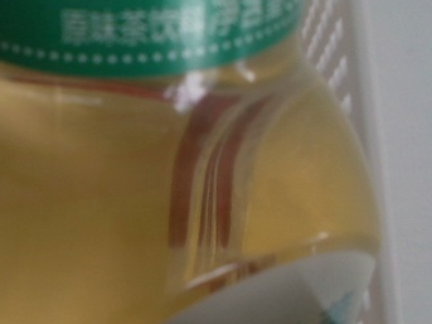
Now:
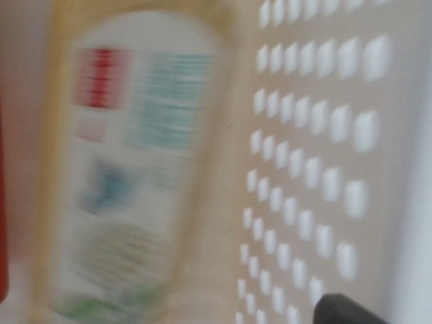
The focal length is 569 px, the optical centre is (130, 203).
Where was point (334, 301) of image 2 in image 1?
on the gripper
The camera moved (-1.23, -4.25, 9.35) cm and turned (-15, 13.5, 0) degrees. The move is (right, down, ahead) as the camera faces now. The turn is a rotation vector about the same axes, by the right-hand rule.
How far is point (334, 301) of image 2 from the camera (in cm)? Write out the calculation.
In image 1: it moves with the camera, so can't triangulate
Estimated depth ≈ 11.3 cm
